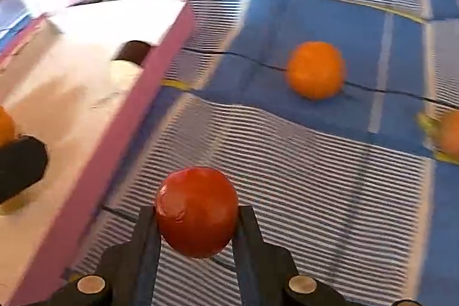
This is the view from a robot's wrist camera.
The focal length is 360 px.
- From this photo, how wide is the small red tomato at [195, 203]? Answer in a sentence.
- A grasp on the small red tomato at [195, 203] requires a jaw opening of about 1.0 in.
